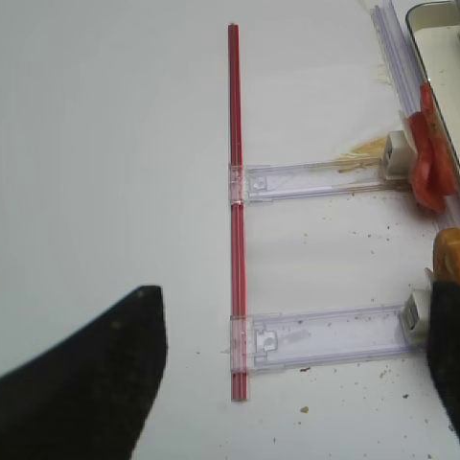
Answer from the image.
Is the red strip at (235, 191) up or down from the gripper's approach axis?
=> Down.
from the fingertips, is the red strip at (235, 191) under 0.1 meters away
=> Nope.
